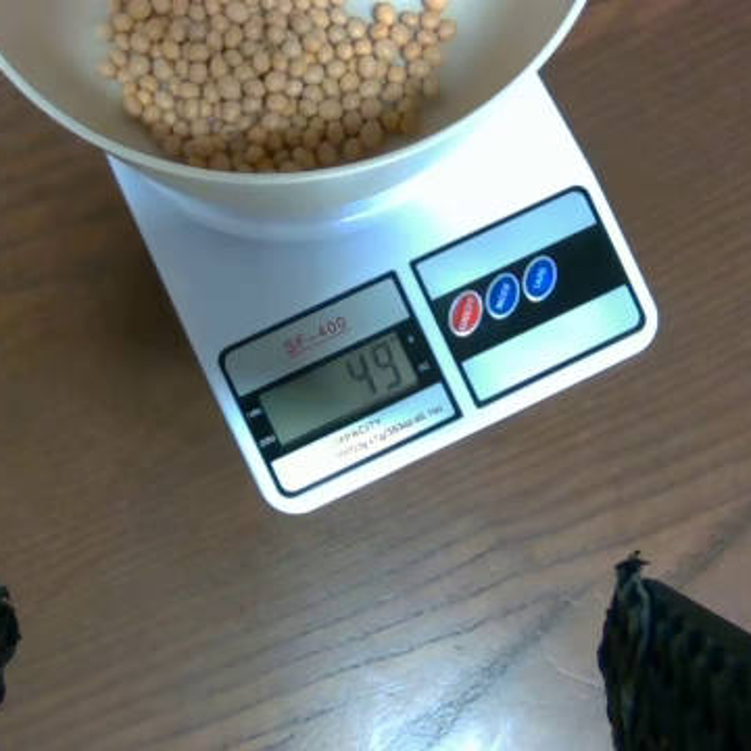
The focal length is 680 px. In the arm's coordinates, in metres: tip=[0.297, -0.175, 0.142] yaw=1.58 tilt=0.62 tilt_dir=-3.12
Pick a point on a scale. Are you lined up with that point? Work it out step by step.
Scale: pixel (393, 320)
Where the gripper would land if it went straight down: (312, 540)
Gap right in the image ≈ 0.028 m
Gap up in the image ≈ 0.076 m
Image right, in the arm's axes = (cos(yaw), sin(yaw)) = (cos(1.58), sin(1.58)) = (-0.009, 1.000)
Image up, in the arm's axes = (-sin(yaw), cos(yaw)) = (-1.000, -0.009)
Move = gap right * image right + gap up * image up = 0.028 * (-0.009, 1.000) + 0.076 * (-1.000, -0.009) = (-0.076, 0.027) m
Target = tip + move = (0.297, -0.175) + (-0.076, 0.027) = (0.221, -0.148) m
Distance to move = sqrt((-0.076)^2 + 0.027^2) = 0.081 m
Lined up (within 0.02 m)? 0.081 >= 0.02, so no
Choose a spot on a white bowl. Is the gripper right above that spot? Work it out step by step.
White bowl: pixel (36, 32)
Where the gripper would land if it went straight down: (312, 540)
Gap right in the image ≈ -0.079 m
Gap up in the image ≈ 0.146 m
Image right, in the arm's axes = (cos(yaw), sin(yaw)) = (cos(1.58), sin(1.58)) = (-0.009, 1.000)
Image up, in the arm's axes = (-sin(yaw), cos(yaw)) = (-1.000, -0.009)
Move = gap right * image right + gap up * image up = -0.079 * (-0.009, 1.000) + 0.146 * (-1.000, -0.009) = (-0.145, -0.080) m
Target = tip + move = (0.297, -0.175) + (-0.145, -0.080) = (0.152, -0.255) m
Distance to move = sqrt((-0.145)^2 + (-0.080)^2) = 0.166 m
Lined up (within 0.02 m)? 0.166 >= 0.02, so no
